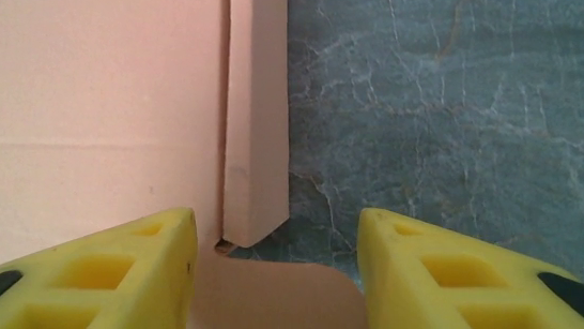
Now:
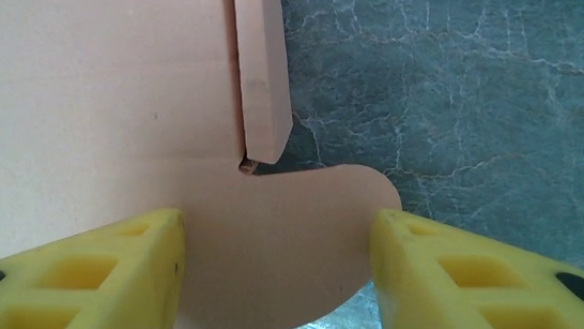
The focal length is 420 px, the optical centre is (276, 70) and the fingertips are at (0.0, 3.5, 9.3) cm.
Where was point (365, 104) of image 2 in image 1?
[379, 173]
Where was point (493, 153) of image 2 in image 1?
[510, 234]
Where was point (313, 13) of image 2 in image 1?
[332, 82]
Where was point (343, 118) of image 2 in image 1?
[357, 186]
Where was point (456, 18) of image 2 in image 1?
[471, 93]
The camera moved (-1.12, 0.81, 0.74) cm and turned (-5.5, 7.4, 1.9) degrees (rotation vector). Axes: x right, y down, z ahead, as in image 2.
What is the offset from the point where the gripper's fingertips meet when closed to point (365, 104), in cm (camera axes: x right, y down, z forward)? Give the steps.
Match in image 1: (379, 173)
Lens distortion: small
Without the rotation = (379, 173) rotated by (5.5, -7.4, -1.9) degrees = (324, 127)
Shift in x = 324 - 365 = -41 px
Pixels from centre = 324 - 276 = 48 px
Depth = (focal length * move right - pixels from centre * move ahead) / shift = (420 * (-1.12) - 48 * 0.74) / (-41) = (-470.4 - 35.52) / (-41) = -505.92 / (-41) = 12.3 cm
Right of the camera = (x - centre x) * depth / focal length = (365 - 276) * 12.3 / 420 = 2.6 cm
Down from the camera = (y - centre y) * depth / focal length = (104 - 70) * 12.3 / 420 = 1.0 cm
From the fingertips = (right, down, depth) - fingertips = (2.6, 1.0, 12.3) - (0.0, 3.5, 9.3) = (2.6, -2.5, 3.0) cm
Between the fingers? no
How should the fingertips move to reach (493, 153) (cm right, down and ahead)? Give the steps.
Match in image 1: (510, 234)
Lens distortion: small
Without the rotation = (510, 234) rotated by (5.5, -7.4, -1.9) degrees = (442, 175)
Shift in x = 442 - 493 = -51 px
Pixels from centre = 442 - 276 = 166 px
Depth = (focal length * move right - pixels from centre * move ahead) / shift = (420 * (-1.12) - 166 * 0.74) / (-51) = (-470.4 - 122.84) / (-51) = -593.24 / (-51) = 11.6 cm
Right of the camera = (x - centre x) * depth / focal length = (493 - 276) * 11.6 / 420 = 6.0 cm
Down from the camera = (y - centre y) * depth / focal length = (153 - 70) * 11.6 / 420 = 2.3 cm
From the fingertips = (right, down, depth) - fingertips = (6.0, 2.3, 11.6) - (0.0, 3.5, 9.3) = (6.0, -1.2, 2.3) cm
Between the fingers? no
